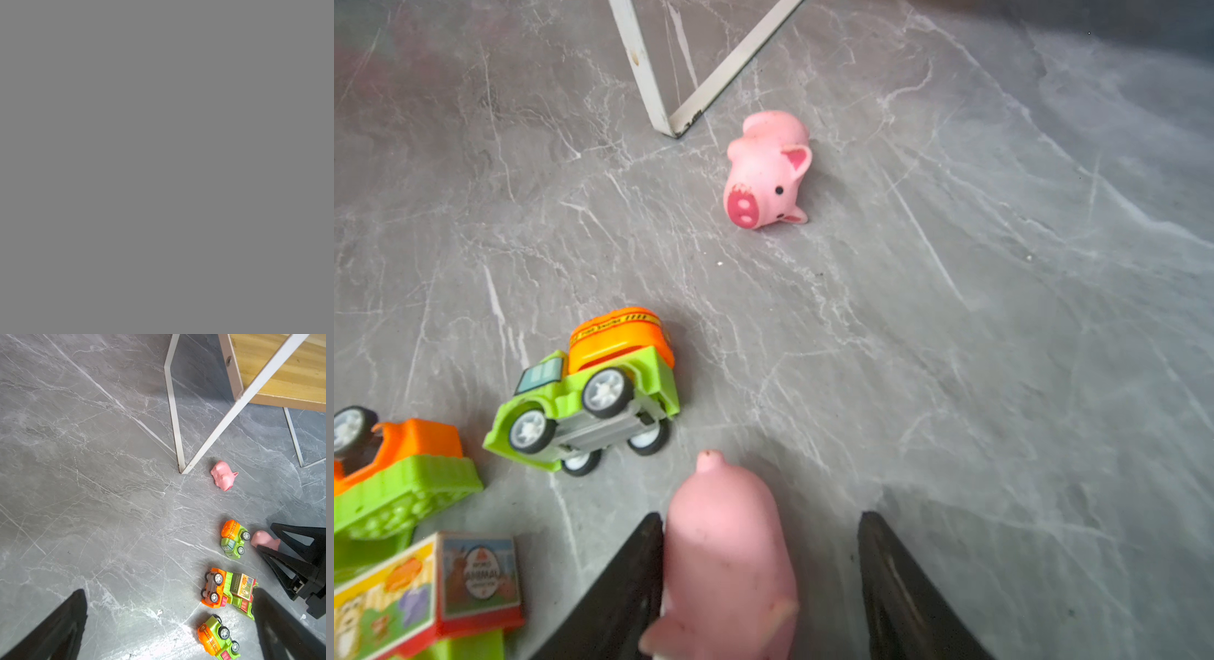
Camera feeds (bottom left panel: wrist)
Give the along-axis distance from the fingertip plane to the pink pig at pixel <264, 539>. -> 0.17m.
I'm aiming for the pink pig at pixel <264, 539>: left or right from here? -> Right.
